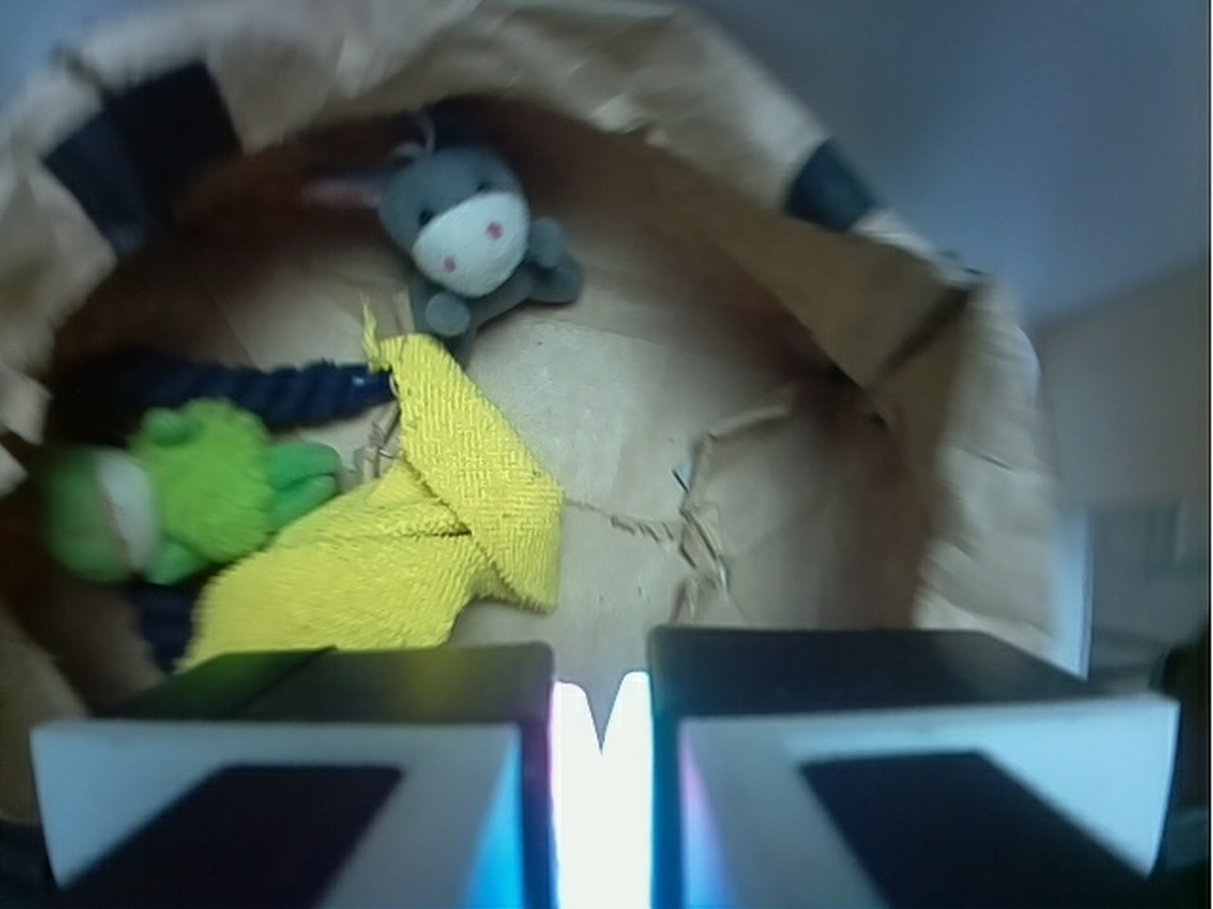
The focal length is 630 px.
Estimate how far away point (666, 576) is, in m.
0.22
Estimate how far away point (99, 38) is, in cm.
10.6
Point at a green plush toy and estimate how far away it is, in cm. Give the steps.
Pixel: (203, 487)
Endpoints: (49, 541), (302, 443)
Size in the image = sqrt((302 - 49)^2 + (541 - 443)^2) = 271 px
True size ≈ 6.8 cm
Distance = focal length * true size / size in the image = 630 * 6.8 / 271 = 15.8 cm
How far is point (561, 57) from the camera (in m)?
0.14
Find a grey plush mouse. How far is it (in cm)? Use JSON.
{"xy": [452, 207], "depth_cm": 16.7}
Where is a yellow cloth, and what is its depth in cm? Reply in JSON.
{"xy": [381, 569], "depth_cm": 16.2}
